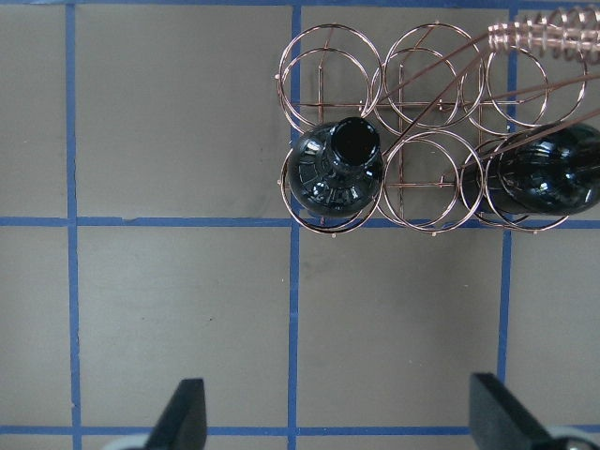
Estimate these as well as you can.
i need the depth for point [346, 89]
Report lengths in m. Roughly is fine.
0.47 m.
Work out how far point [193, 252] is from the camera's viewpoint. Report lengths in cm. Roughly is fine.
48 cm.
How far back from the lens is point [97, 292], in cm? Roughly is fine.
48 cm.
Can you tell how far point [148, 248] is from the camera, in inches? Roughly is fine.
19 in.
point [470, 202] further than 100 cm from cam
No.
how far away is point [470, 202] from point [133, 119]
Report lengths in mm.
363 mm.
